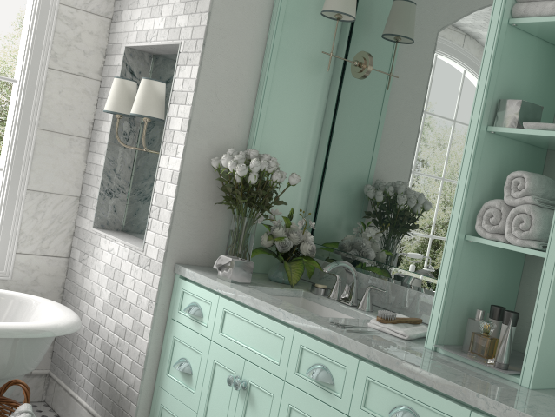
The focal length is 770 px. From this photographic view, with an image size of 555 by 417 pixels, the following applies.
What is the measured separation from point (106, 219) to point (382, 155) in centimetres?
179

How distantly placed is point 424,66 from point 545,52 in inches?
31.9

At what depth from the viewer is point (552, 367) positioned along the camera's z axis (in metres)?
2.54

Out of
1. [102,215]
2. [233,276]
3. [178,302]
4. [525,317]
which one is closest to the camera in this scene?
[525,317]

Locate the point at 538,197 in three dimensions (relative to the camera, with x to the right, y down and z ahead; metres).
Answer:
(0.93, -0.04, 2.67)

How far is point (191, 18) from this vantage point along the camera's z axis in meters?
3.99

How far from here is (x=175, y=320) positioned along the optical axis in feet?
12.8

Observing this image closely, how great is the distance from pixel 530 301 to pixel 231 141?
1.76 metres

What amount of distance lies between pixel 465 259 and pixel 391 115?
1182 mm

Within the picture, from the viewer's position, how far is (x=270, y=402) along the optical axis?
125 inches

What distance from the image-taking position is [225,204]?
3.92 metres

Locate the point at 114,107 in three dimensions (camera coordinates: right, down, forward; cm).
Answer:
(-91, -56, 439)

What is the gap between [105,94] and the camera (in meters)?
4.77

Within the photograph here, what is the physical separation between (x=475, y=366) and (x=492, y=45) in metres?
1.18

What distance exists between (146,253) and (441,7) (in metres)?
1.94

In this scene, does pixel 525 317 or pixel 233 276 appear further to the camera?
pixel 233 276

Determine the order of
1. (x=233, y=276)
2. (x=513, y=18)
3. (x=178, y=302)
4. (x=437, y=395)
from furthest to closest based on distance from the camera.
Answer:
(x=178, y=302) > (x=233, y=276) > (x=513, y=18) > (x=437, y=395)

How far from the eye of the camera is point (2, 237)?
4655 millimetres

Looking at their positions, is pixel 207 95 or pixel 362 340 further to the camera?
pixel 207 95

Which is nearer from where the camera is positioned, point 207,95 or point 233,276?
point 233,276

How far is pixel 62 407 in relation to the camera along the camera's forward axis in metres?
4.70

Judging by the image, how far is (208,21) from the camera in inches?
152

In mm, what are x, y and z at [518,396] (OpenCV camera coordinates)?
(753, 589, 2354)
